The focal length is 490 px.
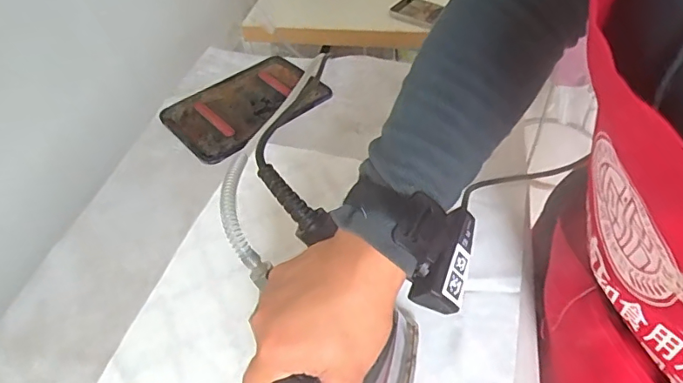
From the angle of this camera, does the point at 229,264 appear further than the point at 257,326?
Yes

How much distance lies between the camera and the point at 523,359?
419 millimetres

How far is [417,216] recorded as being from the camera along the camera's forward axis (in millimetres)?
295

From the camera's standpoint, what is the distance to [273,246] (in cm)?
53.1

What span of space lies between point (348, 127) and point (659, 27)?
493 millimetres

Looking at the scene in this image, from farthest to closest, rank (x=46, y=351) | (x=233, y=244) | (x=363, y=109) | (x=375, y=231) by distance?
(x=363, y=109) > (x=46, y=351) > (x=233, y=244) > (x=375, y=231)

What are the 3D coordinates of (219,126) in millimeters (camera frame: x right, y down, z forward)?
(-167, -88, 661)

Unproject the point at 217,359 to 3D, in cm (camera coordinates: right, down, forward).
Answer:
(-11.3, 15.3, 44.0)

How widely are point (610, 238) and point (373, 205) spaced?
0.431ft

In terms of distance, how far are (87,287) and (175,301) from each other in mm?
100

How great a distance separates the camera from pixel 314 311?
0.961 feet

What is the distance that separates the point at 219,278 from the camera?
49.9 cm

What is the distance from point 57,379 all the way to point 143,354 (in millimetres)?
74

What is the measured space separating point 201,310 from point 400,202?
0.892ft

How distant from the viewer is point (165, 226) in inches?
21.70

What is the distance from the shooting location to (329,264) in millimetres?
313

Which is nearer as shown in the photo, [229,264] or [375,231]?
[375,231]

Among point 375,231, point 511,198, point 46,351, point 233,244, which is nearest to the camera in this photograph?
point 375,231

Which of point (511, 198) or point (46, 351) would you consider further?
point (511, 198)

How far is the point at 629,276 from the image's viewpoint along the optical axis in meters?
0.244

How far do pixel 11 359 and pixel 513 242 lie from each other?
1.614 feet

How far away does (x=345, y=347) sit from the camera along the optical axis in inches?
11.52

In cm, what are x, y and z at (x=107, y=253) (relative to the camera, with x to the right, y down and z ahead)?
(-25.4, 6.8, 52.7)
